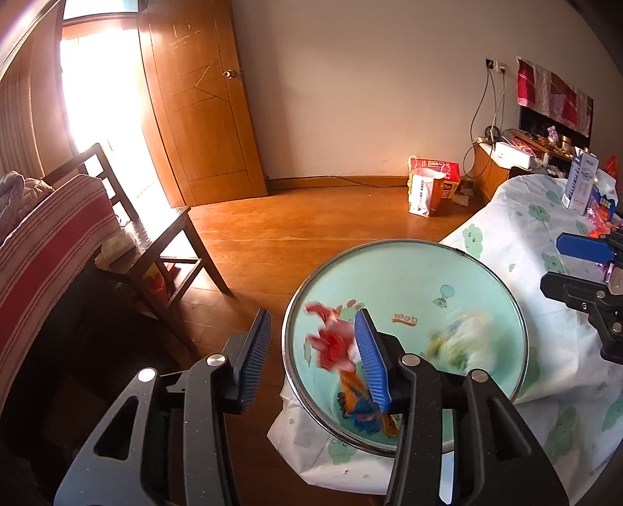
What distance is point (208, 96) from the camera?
1.277 m

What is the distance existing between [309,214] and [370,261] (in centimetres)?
128.4

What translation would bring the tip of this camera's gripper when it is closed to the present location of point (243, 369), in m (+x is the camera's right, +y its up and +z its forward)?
(-0.023, -0.005, -0.056)

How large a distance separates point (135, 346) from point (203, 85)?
1.606m

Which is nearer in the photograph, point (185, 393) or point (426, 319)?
point (185, 393)

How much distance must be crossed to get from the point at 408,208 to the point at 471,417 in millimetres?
1547

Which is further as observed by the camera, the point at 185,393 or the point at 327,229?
the point at 327,229

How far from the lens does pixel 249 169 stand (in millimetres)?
1651

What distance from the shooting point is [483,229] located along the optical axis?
0.299 m

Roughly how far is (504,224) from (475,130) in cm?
158.1

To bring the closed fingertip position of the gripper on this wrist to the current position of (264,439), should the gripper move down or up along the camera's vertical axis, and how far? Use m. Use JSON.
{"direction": "down", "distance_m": 0.549}

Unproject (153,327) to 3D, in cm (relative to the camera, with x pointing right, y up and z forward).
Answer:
(-68.6, -31.0, 84.2)

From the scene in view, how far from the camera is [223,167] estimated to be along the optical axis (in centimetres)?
165.4

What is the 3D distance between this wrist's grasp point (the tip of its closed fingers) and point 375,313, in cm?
21.7

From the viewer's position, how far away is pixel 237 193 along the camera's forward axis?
1.793 m

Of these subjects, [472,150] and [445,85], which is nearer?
[445,85]

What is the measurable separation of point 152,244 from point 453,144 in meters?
1.858

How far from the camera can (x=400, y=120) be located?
1364 millimetres

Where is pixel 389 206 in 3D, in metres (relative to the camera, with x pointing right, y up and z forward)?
(0.503, 0.318, 1.472)

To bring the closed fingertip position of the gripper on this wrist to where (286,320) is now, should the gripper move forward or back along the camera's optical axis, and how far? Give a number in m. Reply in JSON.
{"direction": "forward", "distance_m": 0.068}

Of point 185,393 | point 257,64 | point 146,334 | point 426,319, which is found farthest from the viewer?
point 257,64

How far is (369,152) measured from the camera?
5.144 ft

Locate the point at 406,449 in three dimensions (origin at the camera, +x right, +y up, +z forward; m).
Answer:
(0.024, -0.048, 0.042)

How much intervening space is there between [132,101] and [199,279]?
1.660 meters

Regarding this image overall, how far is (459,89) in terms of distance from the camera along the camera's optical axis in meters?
1.089

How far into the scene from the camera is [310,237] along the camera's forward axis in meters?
1.329

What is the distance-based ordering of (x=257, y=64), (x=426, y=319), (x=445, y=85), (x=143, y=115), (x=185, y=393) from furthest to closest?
1. (x=143, y=115)
2. (x=257, y=64)
3. (x=445, y=85)
4. (x=426, y=319)
5. (x=185, y=393)
